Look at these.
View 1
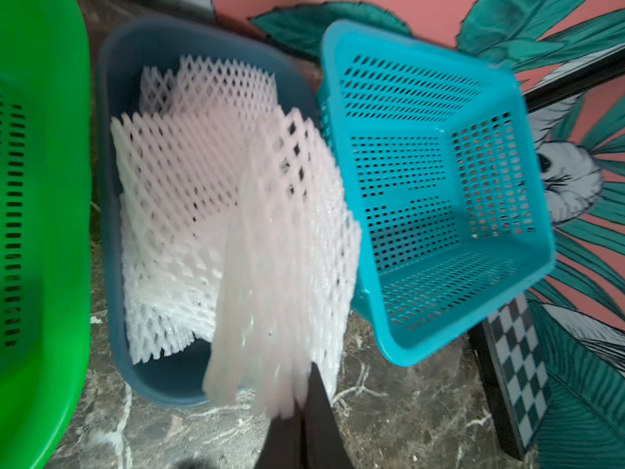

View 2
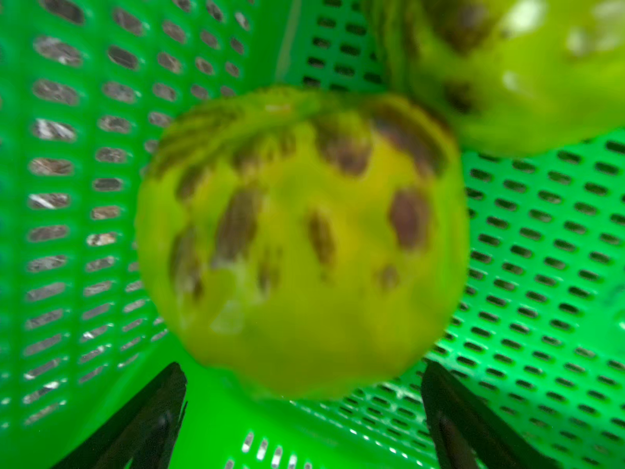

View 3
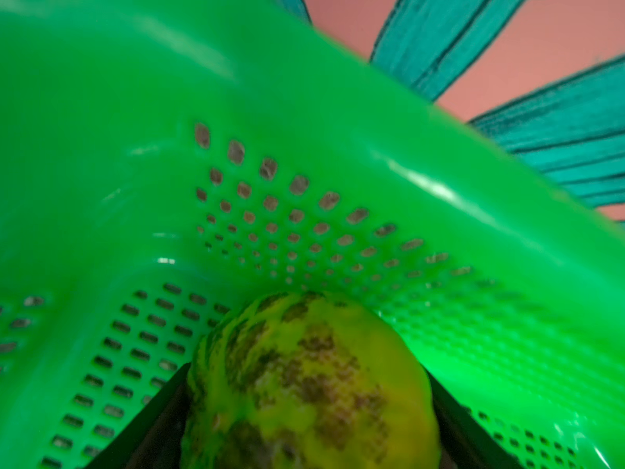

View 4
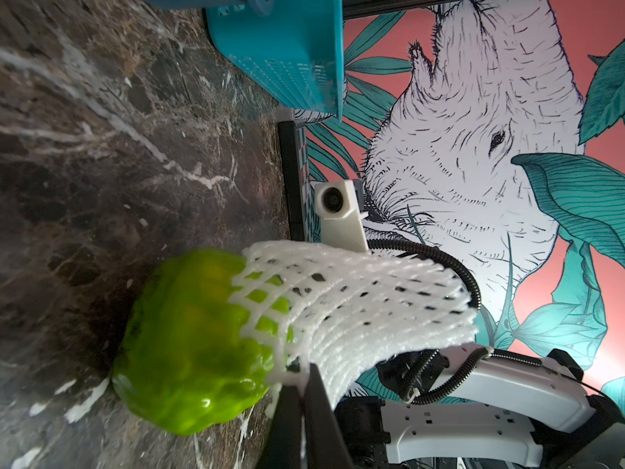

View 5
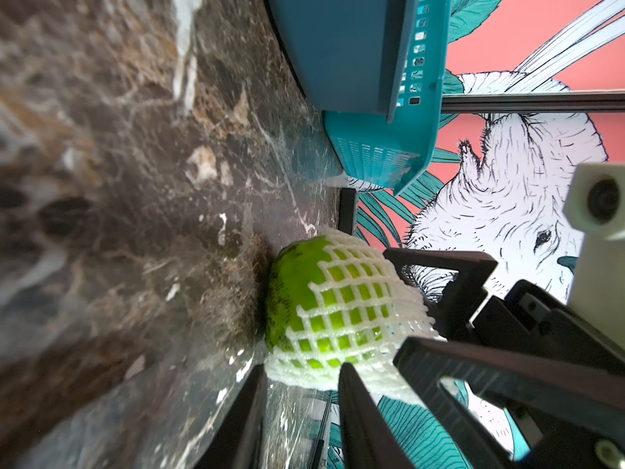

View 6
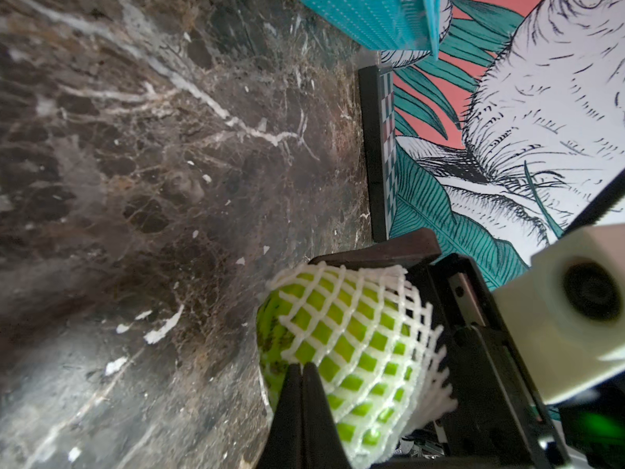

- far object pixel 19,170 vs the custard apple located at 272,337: custard apple located at 272,337
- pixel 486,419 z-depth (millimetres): 127
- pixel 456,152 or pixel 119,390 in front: pixel 119,390
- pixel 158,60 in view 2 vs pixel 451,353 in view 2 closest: pixel 158,60 in view 2
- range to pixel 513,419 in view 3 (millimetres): 155
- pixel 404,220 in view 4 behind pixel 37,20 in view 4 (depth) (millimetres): 594
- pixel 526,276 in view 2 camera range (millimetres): 102
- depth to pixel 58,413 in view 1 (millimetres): 110
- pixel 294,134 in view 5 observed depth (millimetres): 185
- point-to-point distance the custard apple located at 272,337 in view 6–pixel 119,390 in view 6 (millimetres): 63
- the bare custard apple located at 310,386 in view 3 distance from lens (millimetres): 59
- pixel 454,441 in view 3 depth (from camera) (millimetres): 67
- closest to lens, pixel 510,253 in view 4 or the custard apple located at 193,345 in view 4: custard apple located at 193,345 in view 4
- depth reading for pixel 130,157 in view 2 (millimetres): 66
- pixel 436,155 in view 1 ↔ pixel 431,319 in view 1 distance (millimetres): 289
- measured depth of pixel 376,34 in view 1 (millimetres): 230
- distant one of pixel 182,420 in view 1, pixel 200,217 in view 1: pixel 182,420 in view 1
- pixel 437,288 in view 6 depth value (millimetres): 176
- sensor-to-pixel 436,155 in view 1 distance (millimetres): 442
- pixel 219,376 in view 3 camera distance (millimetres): 67
